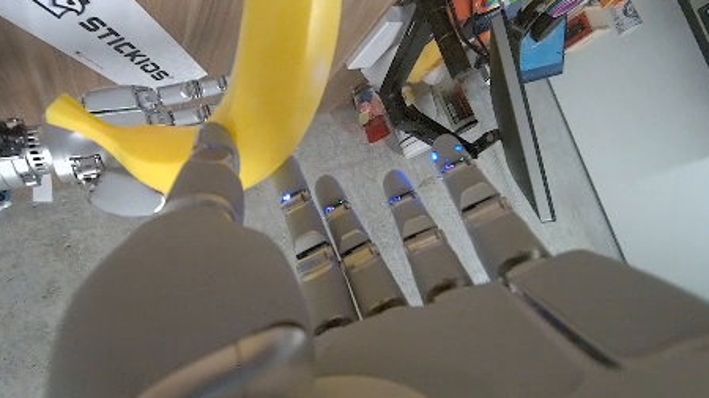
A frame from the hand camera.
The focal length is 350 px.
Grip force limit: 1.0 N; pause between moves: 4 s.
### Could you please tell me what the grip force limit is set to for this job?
The grip force limit is set to 1.0 N.

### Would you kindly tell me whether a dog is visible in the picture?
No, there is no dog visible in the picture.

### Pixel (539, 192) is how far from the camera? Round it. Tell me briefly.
Estimated at 68 cm.

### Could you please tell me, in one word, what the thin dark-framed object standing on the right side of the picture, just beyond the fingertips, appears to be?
Monitor

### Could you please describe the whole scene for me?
A grey robotic hand with small blue lights on its fingers reaches across the view, with a large yellow object by its thumb and a metallic mechanical hand at the left. Behind them are a wooden surface with a white printed sheet, a grey floor, and a dark monitor on an arm. Assorted colourful items are cluttered near the top right.

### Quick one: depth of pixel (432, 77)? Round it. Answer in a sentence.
The camera is 106 cm from pixel (432, 77).

